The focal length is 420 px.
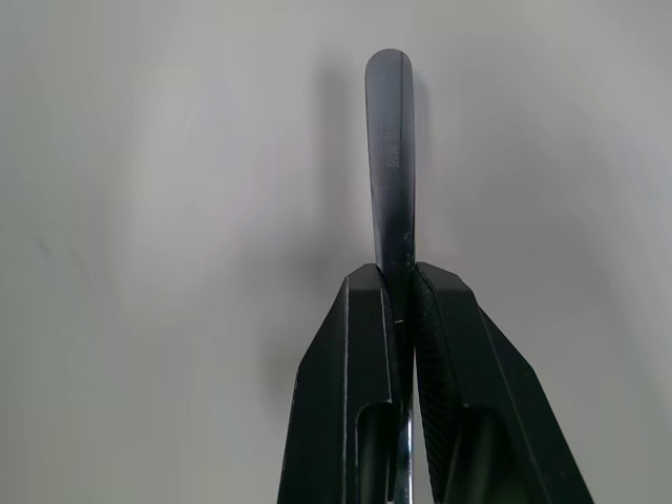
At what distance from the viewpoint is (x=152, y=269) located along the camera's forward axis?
11.5 centimetres

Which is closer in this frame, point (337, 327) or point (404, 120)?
point (337, 327)

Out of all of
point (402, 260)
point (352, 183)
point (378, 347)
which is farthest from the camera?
point (352, 183)

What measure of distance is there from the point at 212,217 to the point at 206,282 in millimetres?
19

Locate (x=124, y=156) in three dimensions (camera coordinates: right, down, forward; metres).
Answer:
(-0.062, -0.029, 0.124)

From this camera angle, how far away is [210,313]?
0.112 m

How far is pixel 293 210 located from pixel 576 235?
0.273 ft

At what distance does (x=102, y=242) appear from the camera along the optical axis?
117 millimetres

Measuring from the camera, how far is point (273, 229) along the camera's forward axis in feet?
0.386

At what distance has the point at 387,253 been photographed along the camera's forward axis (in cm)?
9.2

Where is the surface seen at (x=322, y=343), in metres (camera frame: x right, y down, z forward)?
(-0.001, 0.015, 0.068)

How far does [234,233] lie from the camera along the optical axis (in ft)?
0.386

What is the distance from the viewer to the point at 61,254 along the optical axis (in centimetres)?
11.6

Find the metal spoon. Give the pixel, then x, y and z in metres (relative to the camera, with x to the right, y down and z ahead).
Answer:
(389, 135), at (0.013, -0.026, 0.093)

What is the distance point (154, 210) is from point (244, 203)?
0.026 metres

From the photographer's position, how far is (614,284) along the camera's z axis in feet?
0.387

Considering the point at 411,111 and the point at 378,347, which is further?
the point at 411,111

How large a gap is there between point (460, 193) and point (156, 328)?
9.2cm
